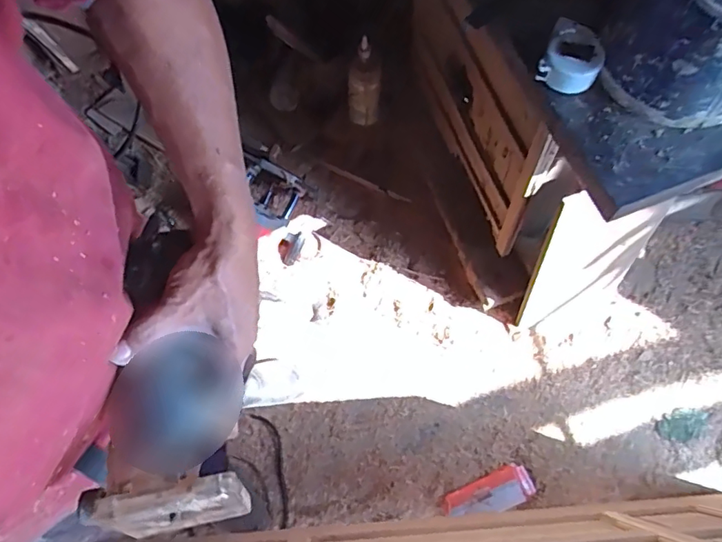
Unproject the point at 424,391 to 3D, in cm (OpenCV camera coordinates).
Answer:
(15.8, 30.0, 131.0)

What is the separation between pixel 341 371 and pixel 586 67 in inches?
38.08

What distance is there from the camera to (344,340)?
1376 mm

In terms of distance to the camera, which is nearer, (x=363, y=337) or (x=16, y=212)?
(x=16, y=212)

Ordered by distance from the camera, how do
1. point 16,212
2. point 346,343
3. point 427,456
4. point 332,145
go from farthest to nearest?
point 332,145, point 346,343, point 427,456, point 16,212

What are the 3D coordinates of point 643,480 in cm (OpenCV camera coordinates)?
(66.1, 49.1, 121.9)

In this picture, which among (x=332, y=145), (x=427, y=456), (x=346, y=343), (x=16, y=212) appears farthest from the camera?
(x=332, y=145)

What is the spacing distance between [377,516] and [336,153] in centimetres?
95.4

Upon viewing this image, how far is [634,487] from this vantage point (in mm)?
1212

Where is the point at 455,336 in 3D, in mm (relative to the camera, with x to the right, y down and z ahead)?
(241, 166, 1341)

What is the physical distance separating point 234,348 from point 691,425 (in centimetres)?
128.5

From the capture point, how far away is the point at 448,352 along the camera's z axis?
4.378 feet

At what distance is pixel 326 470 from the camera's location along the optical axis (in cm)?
124.5

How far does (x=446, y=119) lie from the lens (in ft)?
4.457

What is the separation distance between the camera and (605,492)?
3.945 feet

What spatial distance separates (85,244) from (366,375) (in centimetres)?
104.7

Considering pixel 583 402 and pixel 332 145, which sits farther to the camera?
pixel 332 145

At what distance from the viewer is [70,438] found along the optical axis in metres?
0.335

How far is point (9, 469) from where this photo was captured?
0.979ft

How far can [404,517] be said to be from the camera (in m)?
1.186

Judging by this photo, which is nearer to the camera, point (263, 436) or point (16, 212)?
point (16, 212)

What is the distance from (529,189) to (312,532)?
2.663ft

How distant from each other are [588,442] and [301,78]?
47.45 inches
